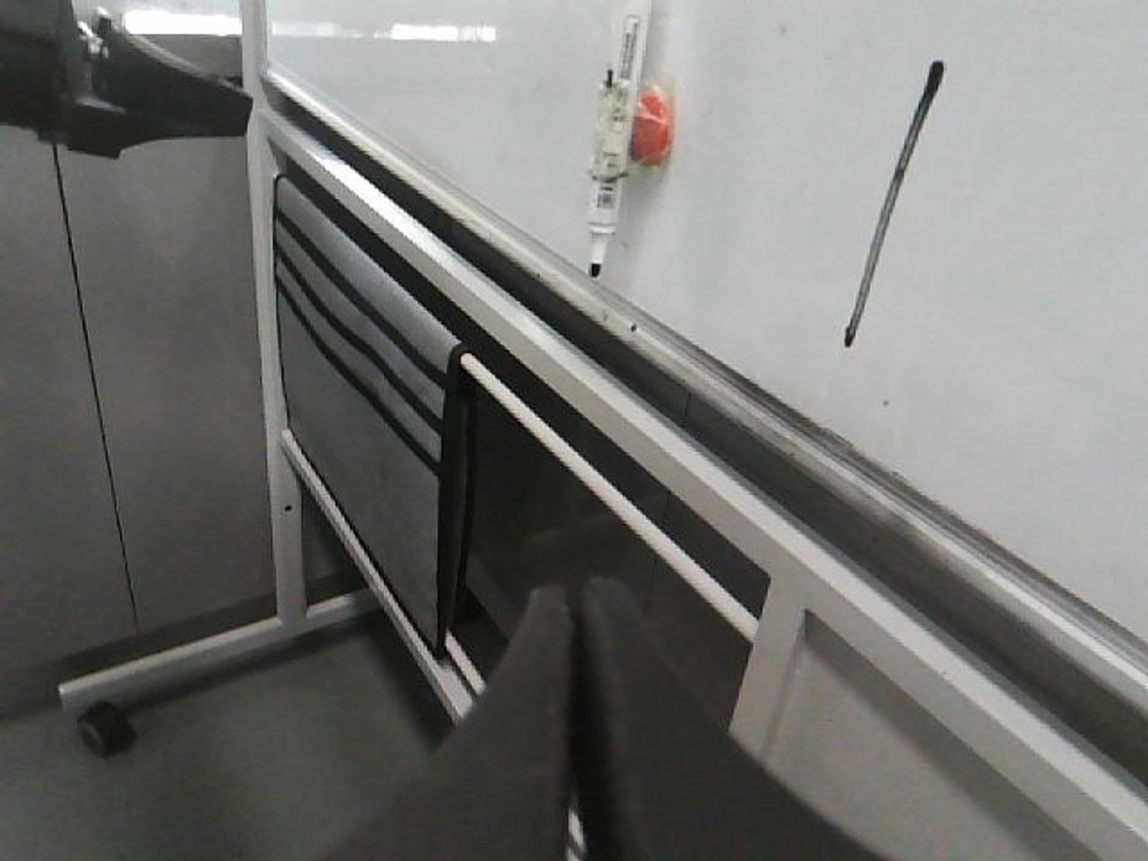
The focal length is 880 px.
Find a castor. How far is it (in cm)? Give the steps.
Position in the image: (101, 729)
Edge pixels: (93, 705), (116, 751)
Span in the image = √((116 - 93)² + (751 - 705)²) = 51 px
Actual span ≈ 6.4 cm
Distance from the camera = focal length · actual span / span in the image = 880 · 6.4 / 51 = 110.4 cm
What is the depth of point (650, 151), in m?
0.374
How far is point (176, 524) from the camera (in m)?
1.009
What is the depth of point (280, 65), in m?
0.765
